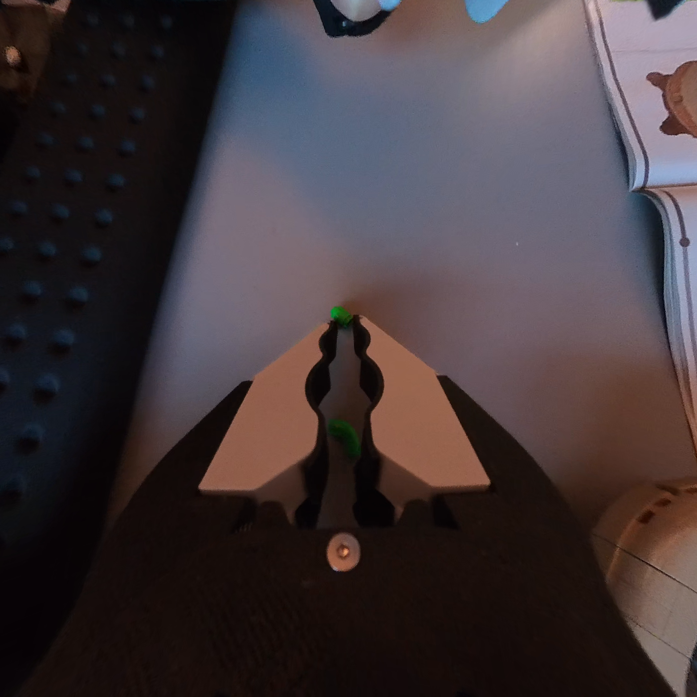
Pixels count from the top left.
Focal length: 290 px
Estimate the true distance between the spot at <665, 91> and the black studded mat at <75, 211>. That's roughly 14 inches.
Need depth of the black studded mat at <75, 211> from the camera. It's roughly 6 inches from the lens.
Please determine how far apart the spot at <632, 691> and the spot at <129, 220> are. I get 9 inches.
How far is the spot at <128, 224> from the spot at <336, 289>? It comes to 4 inches.
How far is the spot at <187, 199> to the spot at <304, 173>? Best guess: 3 inches.
The spot at <632, 691> and the spot at <187, 199>: which of them is farther from the lens? Probably the spot at <187, 199>.
